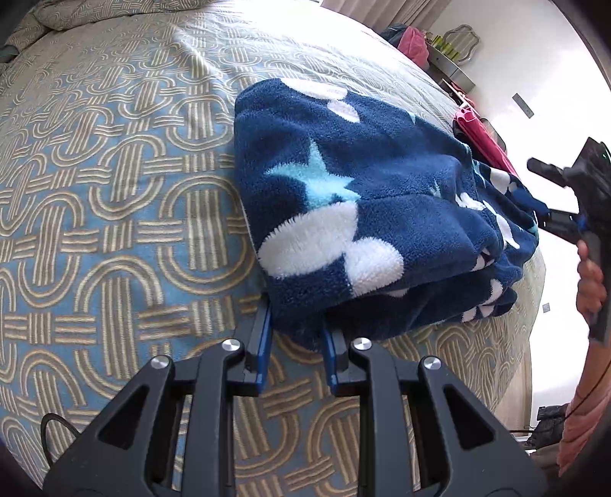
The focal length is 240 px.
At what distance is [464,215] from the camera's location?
140mm

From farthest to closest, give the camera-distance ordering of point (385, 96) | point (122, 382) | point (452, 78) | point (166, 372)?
point (452, 78) → point (385, 96) → point (122, 382) → point (166, 372)

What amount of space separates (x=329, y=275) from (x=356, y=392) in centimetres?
5.2

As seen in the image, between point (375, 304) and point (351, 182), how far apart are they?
0.232 ft

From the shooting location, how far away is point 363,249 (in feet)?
0.352

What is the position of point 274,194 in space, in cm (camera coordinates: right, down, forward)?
(-1.1, -2.5, 11.9)

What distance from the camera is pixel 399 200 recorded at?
0.400 feet

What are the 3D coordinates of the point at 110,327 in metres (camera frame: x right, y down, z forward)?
(-0.110, 0.050, 0.100)

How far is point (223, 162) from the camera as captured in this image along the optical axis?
177 millimetres

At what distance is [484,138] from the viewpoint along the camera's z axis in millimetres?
357

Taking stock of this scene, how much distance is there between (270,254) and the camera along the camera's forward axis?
0.114 metres

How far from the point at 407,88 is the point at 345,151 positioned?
1.718ft

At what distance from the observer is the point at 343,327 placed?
0.318 feet

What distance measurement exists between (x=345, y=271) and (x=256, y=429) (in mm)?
109

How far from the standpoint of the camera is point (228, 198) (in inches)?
6.52

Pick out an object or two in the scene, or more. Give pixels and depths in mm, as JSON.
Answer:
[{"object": "patterned bedspread", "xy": [115, 191], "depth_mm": 133}]

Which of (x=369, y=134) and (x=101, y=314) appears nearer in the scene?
(x=101, y=314)

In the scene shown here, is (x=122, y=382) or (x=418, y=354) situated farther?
(x=418, y=354)
